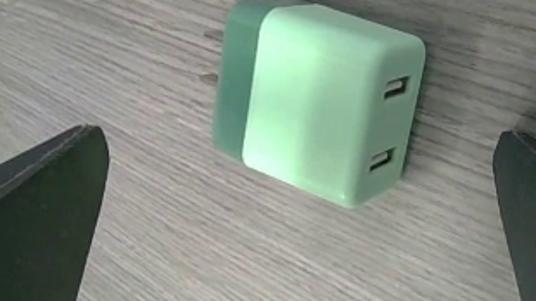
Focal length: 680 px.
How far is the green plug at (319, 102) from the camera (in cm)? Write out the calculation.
Actual span: about 4.8 cm
Endpoints: (219, 80), (411, 123)
Span in the image = sqrt((411 - 219)^2 + (123 - 80)^2) = 197 px
Distance = focal length * actual span / span in the image = 680 * 4.8 / 197 = 16.6 cm
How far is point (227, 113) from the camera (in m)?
0.17
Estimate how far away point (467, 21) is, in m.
0.16
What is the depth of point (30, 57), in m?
0.28
